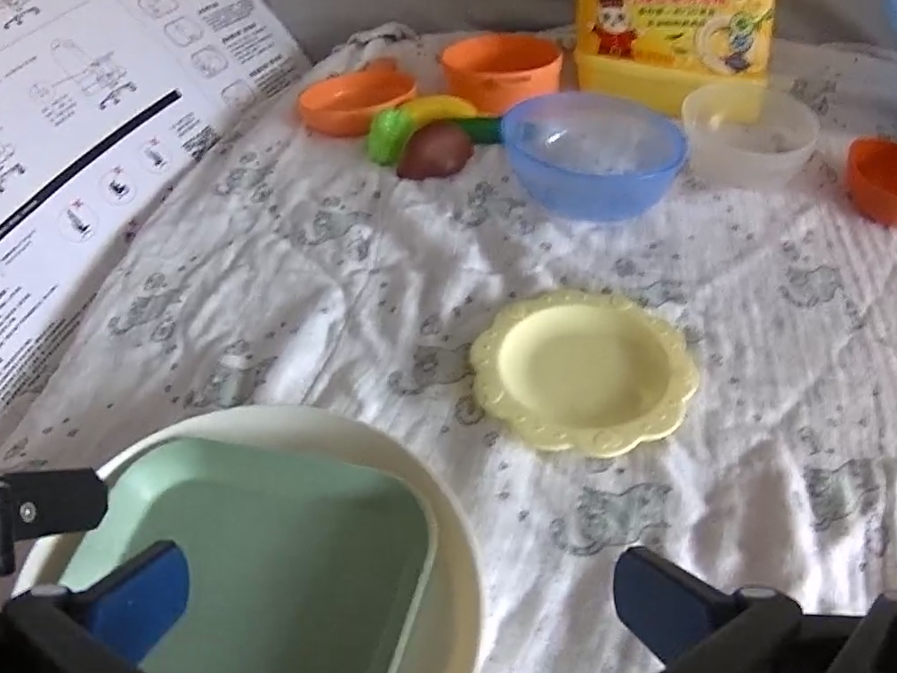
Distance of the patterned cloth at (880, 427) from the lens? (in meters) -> Estimated at 0.243 m.
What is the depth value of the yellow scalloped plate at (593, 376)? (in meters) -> 0.284 m or so.
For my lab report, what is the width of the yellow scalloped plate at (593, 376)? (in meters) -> That'd be about 0.100 m.
